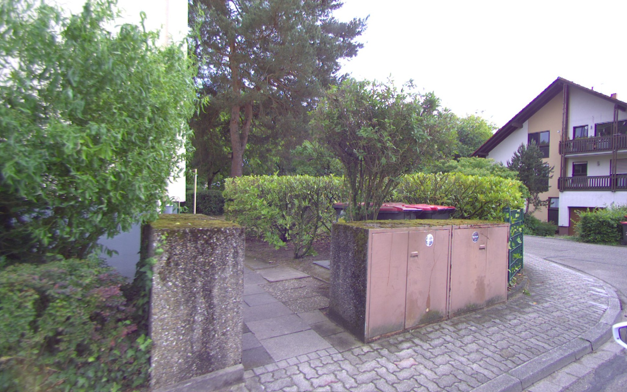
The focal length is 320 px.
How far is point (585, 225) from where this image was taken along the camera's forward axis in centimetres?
1290

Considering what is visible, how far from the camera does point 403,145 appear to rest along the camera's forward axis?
11.7ft

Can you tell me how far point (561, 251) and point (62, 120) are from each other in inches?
461

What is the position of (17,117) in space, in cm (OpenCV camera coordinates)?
(-188, -48, 206)

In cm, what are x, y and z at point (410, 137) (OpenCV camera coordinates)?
(106, -62, 353)

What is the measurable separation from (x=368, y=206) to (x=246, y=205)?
11.8 ft

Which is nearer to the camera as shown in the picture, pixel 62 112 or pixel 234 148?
pixel 62 112

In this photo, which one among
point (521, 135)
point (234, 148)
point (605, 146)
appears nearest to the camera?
point (234, 148)

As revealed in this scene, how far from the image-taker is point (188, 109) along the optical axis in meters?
3.27

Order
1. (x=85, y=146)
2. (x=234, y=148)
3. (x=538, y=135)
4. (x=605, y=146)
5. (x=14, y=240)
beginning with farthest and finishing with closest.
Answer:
(x=538, y=135)
(x=605, y=146)
(x=234, y=148)
(x=14, y=240)
(x=85, y=146)

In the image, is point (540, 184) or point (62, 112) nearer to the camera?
point (62, 112)

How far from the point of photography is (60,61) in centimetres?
217

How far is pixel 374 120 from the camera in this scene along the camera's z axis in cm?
389

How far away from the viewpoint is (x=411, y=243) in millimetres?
3402

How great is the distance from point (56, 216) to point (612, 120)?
31.3 metres

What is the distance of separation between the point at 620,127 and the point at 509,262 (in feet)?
106

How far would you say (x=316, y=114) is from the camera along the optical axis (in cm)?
399

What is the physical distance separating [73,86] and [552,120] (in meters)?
33.6

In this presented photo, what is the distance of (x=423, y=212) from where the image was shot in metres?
4.61

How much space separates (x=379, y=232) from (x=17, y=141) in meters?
2.80

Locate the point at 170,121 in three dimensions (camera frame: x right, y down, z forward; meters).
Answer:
(-1.08, -0.54, 2.45)

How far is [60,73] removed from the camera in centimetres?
220

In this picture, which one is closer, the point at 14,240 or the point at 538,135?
the point at 14,240
